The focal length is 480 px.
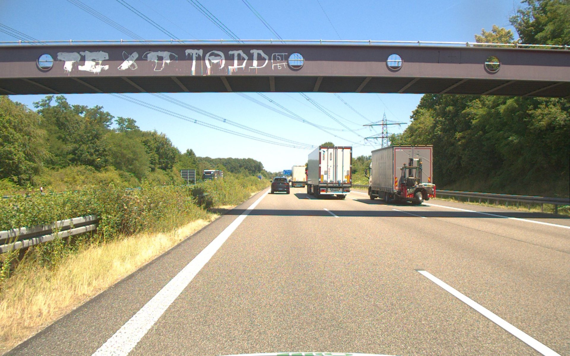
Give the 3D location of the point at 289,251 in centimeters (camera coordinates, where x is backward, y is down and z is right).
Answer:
(-1026, 157, -1)

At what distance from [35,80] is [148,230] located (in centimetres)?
1047

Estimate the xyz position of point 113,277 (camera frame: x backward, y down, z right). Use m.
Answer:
(-7.32, 1.49, -2.68)

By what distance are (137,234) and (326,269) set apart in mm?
5222

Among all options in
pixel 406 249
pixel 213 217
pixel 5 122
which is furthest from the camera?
pixel 5 122

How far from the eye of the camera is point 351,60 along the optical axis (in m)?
19.4

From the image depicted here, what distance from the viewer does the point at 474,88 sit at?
2186 centimetres

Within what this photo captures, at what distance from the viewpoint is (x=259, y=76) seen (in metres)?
19.3

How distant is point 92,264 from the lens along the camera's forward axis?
7679 millimetres

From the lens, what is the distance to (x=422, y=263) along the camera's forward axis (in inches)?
352

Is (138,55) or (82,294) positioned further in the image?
(138,55)

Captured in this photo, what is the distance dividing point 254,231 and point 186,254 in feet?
14.6

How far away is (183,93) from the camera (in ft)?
74.3

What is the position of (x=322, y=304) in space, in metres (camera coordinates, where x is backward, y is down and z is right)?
(-6.01, 1.54, 0.42)

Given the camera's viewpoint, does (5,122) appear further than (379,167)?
Yes

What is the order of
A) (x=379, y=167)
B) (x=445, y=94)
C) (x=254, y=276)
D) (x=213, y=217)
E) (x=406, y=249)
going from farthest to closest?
(x=379, y=167) > (x=445, y=94) > (x=213, y=217) > (x=406, y=249) > (x=254, y=276)

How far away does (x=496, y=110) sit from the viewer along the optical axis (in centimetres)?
3876

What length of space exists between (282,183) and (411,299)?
42577mm

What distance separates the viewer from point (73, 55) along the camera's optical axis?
19.1 meters

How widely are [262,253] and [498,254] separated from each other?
16.6ft

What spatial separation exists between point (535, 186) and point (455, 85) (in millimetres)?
17649

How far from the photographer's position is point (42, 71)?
1914 cm

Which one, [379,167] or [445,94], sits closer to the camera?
[445,94]
